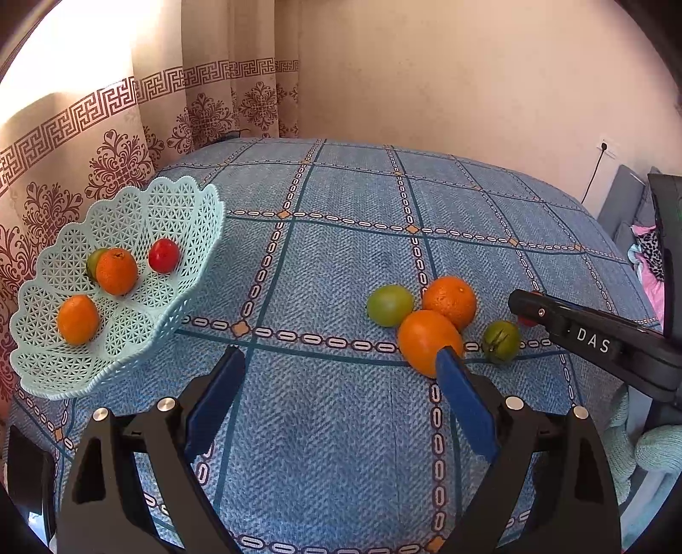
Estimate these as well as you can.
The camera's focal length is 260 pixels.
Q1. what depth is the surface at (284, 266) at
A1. 20.5 cm.

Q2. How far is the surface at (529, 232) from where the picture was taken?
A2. 26.8 cm.

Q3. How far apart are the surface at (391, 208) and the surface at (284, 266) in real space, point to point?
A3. 14.0 cm.

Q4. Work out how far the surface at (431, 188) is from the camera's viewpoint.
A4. 31.4 cm.

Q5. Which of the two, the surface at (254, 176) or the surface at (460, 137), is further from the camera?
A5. The surface at (460, 137).

